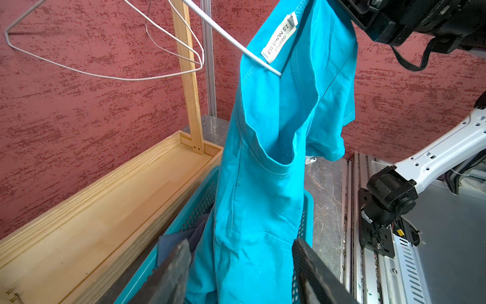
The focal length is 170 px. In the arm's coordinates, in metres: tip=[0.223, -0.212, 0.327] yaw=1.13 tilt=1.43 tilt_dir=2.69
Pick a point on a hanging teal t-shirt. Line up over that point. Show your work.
Hanging teal t-shirt: at (263, 157)
Where the gripper would land: below the picture
Gap right in the picture ≈ 0.026 m
Gap up in the picture ≈ 0.098 m
Picture right, in the arm's axes = (cos(yaw), sin(yaw)) = (cos(1.13), sin(1.13)) = (0.427, 0.904)
Picture up, in the arm's axes = (-sin(yaw), cos(yaw)) = (-0.904, 0.427)
Move = gap right * picture right + gap up * picture up = 0.026 * (0.427, 0.904) + 0.098 * (-0.904, 0.427) = (-0.077, 0.065) m
Goal = tip + move = (0.223, -0.212) + (-0.077, 0.065) = (0.146, -0.147) m
Distance to move = sqrt((-0.077)^2 + 0.065^2) = 0.101 m
Already lined up (within 0.02 m)? 0.101 >= 0.02, so no
